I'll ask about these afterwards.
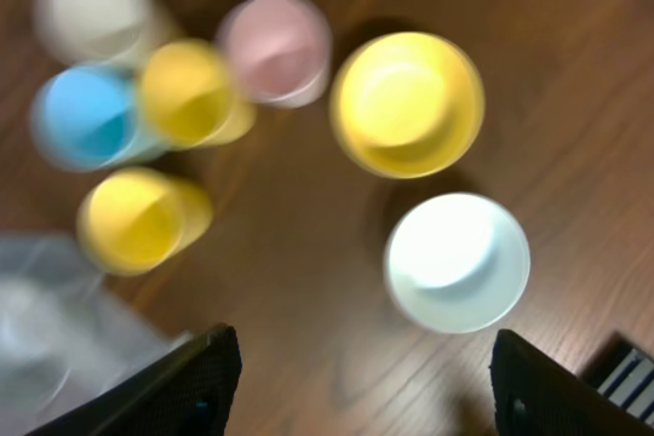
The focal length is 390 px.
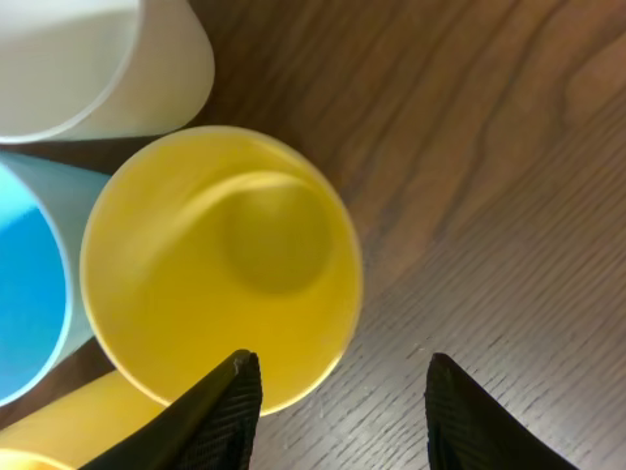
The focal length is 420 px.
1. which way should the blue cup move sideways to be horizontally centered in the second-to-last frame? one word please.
Right.
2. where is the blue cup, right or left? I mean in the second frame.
Left.
